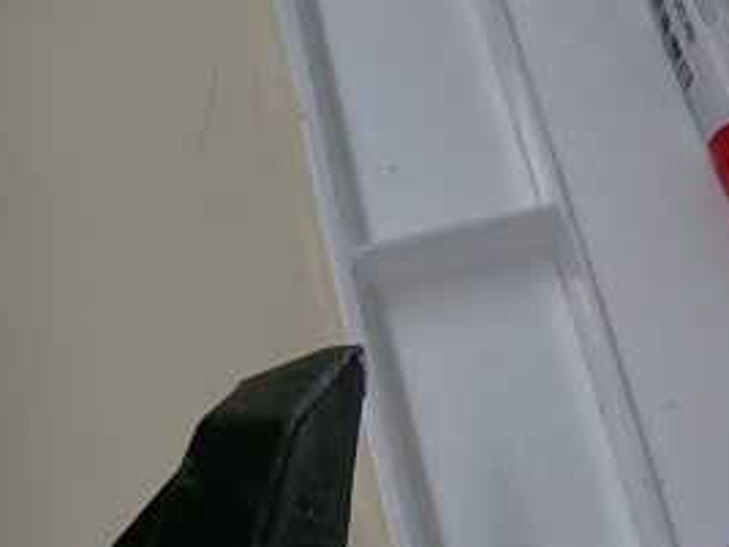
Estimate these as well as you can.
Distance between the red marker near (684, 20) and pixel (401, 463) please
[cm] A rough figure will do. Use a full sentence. Going straight from the red marker near (684, 20) to pixel (401, 463) covers 9 cm.
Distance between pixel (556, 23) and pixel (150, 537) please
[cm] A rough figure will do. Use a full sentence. Going straight from pixel (556, 23) to pixel (150, 537) covers 15 cm.
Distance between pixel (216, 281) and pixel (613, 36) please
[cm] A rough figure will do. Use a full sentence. Going straight from pixel (216, 281) to pixel (613, 36) covers 9 cm.
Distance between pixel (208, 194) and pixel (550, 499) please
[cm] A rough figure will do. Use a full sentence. Going straight from pixel (208, 194) to pixel (550, 499) covers 8 cm.
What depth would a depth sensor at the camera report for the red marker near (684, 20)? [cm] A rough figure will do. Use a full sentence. Seen from the camera, the red marker near (684, 20) lies at a depth of 19 cm.
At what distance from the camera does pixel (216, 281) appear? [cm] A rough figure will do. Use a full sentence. The distance between the lens and pixel (216, 281) is 19 cm.
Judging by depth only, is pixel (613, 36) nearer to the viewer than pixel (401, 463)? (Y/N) N
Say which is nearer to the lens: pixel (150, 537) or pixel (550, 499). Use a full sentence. Between pixel (150, 537) and pixel (550, 499), the one more in the foreground is pixel (150, 537).
